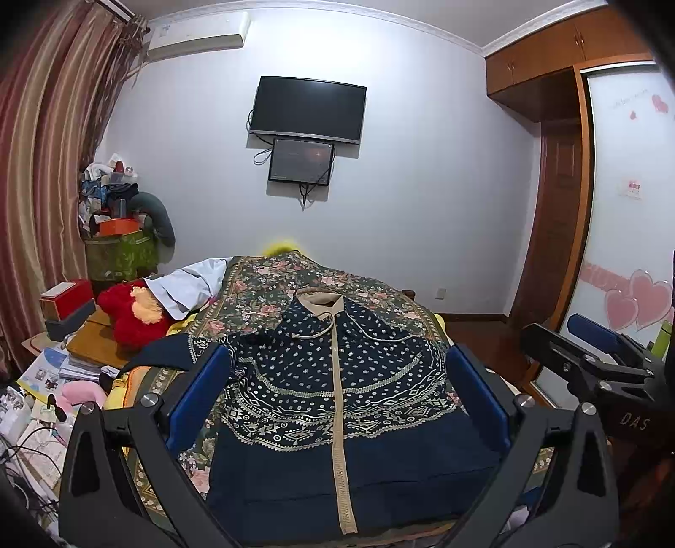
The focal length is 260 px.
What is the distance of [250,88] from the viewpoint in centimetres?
141.2

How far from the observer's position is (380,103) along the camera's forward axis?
5.122 ft

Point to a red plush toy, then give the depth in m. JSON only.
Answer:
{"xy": [131, 312], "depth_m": 0.552}

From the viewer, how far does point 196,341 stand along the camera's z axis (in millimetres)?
524

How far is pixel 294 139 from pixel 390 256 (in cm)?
108.4

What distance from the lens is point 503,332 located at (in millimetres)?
2007

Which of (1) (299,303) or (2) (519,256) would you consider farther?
(2) (519,256)

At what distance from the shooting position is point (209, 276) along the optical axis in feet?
2.98

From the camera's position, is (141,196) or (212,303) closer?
(212,303)

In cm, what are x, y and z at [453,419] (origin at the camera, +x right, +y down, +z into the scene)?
(19.0, 24.4, 34.8)

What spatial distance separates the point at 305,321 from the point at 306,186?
1.24m

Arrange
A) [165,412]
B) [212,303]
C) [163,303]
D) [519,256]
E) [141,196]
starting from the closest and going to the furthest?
[165,412] → [163,303] → [212,303] → [141,196] → [519,256]

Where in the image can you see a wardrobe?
[625,253]

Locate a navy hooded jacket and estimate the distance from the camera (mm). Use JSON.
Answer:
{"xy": [338, 401], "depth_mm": 422}

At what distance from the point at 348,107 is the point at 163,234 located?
1.56m

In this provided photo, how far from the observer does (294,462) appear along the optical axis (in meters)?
0.27

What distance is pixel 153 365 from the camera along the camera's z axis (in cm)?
39.5

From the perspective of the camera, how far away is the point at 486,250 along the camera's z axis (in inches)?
79.27

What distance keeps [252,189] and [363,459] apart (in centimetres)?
171.9

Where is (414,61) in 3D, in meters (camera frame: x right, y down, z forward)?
(0.599, -1.653, 1.468)

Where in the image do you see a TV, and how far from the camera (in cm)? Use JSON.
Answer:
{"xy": [306, 110], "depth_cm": 146.8}
